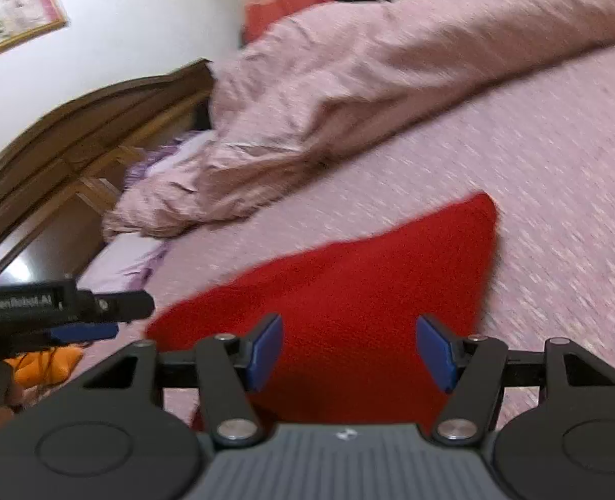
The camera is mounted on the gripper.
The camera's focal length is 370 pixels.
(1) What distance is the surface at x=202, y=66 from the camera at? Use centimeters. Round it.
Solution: Close to 201cm.
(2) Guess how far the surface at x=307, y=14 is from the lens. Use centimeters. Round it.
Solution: Maybe 110cm.
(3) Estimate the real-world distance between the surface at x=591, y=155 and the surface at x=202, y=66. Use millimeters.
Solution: roughly 2189mm
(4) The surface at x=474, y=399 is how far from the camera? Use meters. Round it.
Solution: Roughly 0.06m from the viewpoint.
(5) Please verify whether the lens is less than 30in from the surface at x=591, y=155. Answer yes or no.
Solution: Yes
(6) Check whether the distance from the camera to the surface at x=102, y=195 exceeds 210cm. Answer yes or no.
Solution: No
